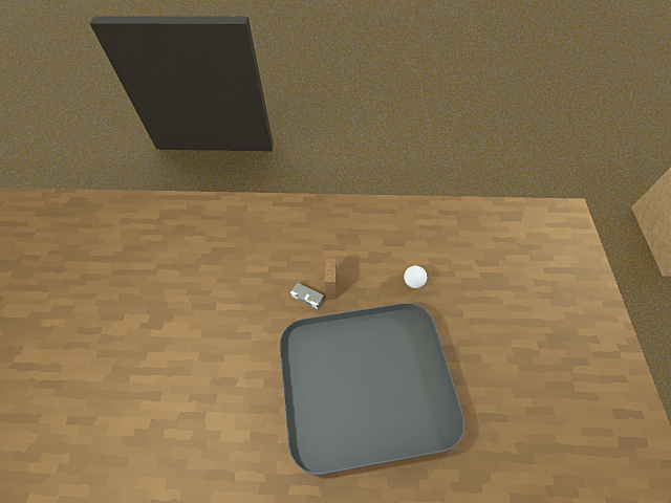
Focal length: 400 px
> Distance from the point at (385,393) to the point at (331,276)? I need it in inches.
11.3
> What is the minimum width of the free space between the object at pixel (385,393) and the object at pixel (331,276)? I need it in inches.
2.1
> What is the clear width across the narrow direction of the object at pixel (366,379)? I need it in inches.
12.6
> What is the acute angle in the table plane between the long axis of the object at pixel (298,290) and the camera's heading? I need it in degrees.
60
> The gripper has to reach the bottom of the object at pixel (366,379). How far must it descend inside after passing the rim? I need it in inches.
1.4
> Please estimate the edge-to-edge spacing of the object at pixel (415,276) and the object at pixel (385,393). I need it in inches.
2.0
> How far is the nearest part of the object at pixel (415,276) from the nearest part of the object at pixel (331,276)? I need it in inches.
6.7
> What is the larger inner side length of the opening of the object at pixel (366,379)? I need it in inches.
14.1
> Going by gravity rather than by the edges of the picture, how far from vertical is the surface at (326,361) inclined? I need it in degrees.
90
